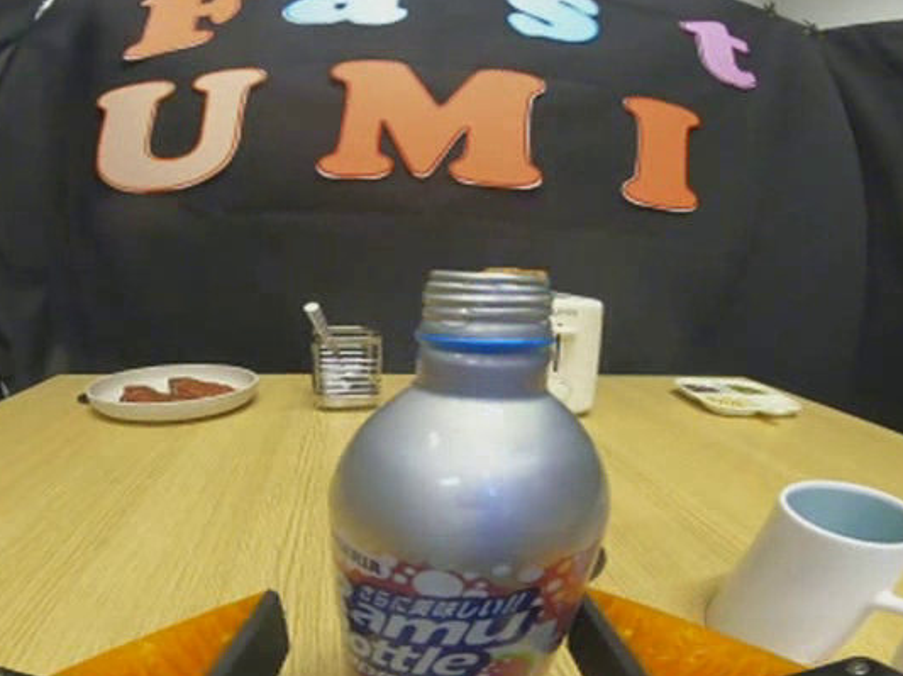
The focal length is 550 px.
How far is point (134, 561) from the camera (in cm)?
25.1
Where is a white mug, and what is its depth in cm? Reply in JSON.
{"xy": [824, 570], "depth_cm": 13.5}
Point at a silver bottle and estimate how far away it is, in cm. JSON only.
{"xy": [468, 524], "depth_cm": 9.8}
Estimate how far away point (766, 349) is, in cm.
74.3
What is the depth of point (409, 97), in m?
0.64
